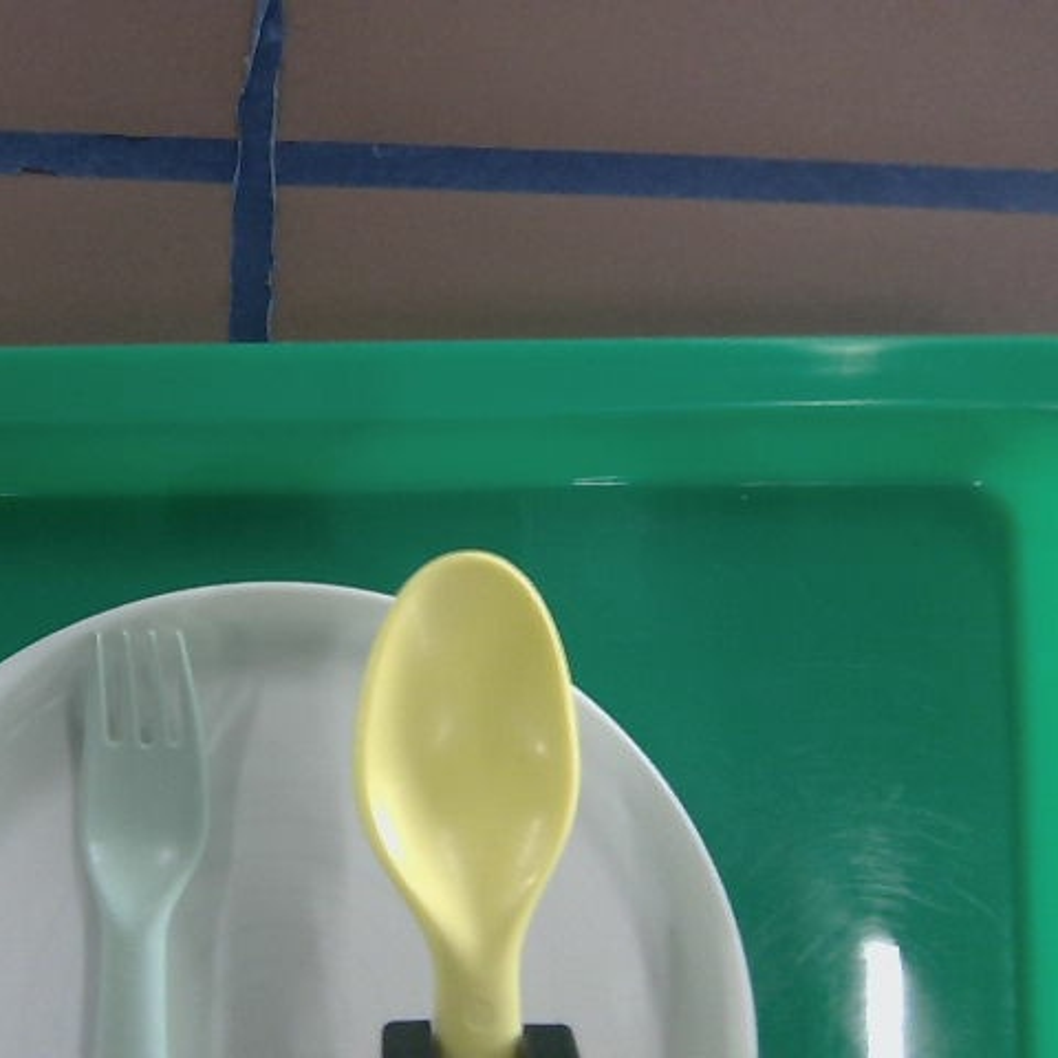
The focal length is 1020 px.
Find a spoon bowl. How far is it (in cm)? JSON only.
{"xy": [468, 752], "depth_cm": 15.8}
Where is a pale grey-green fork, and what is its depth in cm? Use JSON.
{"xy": [142, 816], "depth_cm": 20.2}
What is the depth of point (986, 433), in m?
0.206
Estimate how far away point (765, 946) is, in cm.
21.5
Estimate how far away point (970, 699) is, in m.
0.221
